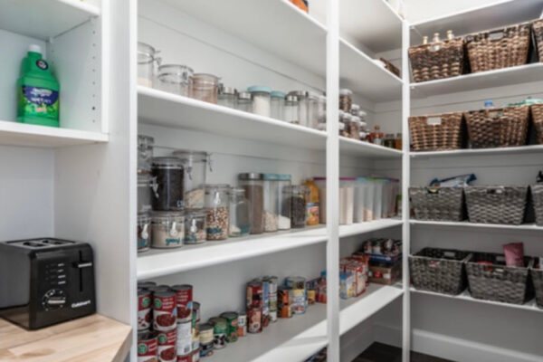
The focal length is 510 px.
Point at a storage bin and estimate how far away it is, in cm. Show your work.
Position in the image: (497, 279)
Opposite edges: (466, 268), (528, 289)
Size in the image = √((528 − 466)² + (289 − 268)²) = 65 px
Actual size ≈ 31.1 cm
Depth = focal length × actual size ÷ size in the image = 510 × 31.1 ÷ 65 = 244.0 cm
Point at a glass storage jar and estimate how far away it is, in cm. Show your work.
Position in the image: (254, 198)
Opposite edges: (251, 172), (260, 233)
Size in the image = √((260 − 251)² + (233 − 172)²) = 62 px
Actual size ≈ 23.8 cm
Depth = focal length × actual size ÷ size in the image = 510 × 23.8 ÷ 62 = 195.8 cm
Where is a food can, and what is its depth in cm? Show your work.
Position in the image: (144, 309)
Opposite edges: (144, 289), (144, 329)
Size in the image = 329 − 289 = 40 px
Actual size ≈ 12.2 cm
Depth = focal length × actual size ÷ size in the image = 510 × 12.2 ÷ 40 = 155.6 cm
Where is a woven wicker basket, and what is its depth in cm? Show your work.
Position in the image: (499, 48)
Opposite edges: (468, 56), (529, 38)
Size in the image = √((529 − 468)² + (56 − 38)²) = 64 px
Actual size ≈ 31.0 cm
Depth = focal length × actual size ÷ size in the image = 510 × 31.0 ÷ 64 = 247.0 cm
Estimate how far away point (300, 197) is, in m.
2.186
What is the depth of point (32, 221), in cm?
149.1
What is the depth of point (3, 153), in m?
1.432
